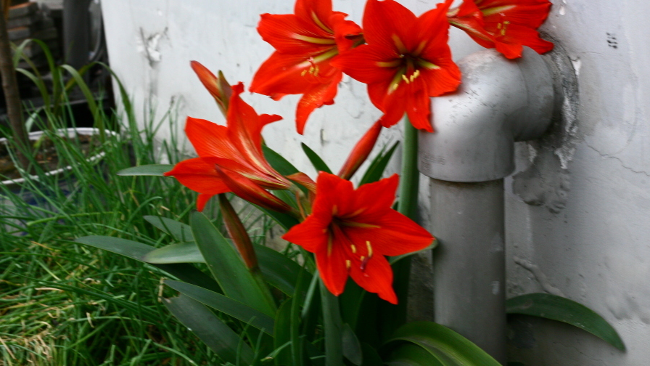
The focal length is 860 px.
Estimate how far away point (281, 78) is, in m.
0.695
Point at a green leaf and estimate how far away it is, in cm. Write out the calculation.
Pixel: (141, 254)
Edges: (76, 239), (219, 287)
Apparent size = √((219 - 76)² + (287 - 239)²) = 151 px
True size ≈ 13.4 cm
Distance = focal length · true size / apparent size = 860 · 13.4 / 151 = 76.3 cm
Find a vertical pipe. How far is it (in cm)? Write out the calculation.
Pixel: (471, 261)
Edges: (463, 183), (484, 351)
Apparent size = √((484 - 463)² + (351 - 183)²) = 169 px
True size ≈ 13.5 cm
Distance = focal length · true size / apparent size = 860 · 13.5 / 169 = 68.7 cm
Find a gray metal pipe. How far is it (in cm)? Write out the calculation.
Pixel: (479, 184)
Edges: (458, 330), (499, 54)
Apparent size = √((499 - 458)² + (330 - 54)²) = 279 px
True size ≈ 21.9 cm
Distance = focal length · true size / apparent size = 860 · 21.9 / 279 = 67.5 cm
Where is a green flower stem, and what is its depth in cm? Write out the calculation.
Pixel: (410, 213)
Edges: (389, 334), (408, 118)
Apparent size = √((408 - 389)² + (334 - 118)²) = 217 px
True size ≈ 18.4 cm
Distance = focal length · true size / apparent size = 860 · 18.4 / 217 = 72.9 cm
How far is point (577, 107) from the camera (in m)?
0.696
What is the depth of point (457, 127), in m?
0.643
